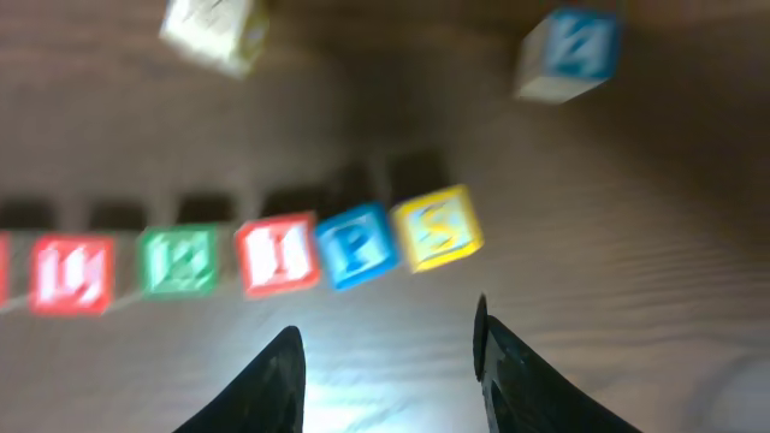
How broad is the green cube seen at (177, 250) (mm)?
31 mm or so.
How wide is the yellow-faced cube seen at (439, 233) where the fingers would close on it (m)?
0.034 m or so.
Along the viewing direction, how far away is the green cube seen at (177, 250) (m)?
Looks like 0.160 m.
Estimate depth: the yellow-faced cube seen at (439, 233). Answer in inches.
Roughly 6.8 in.
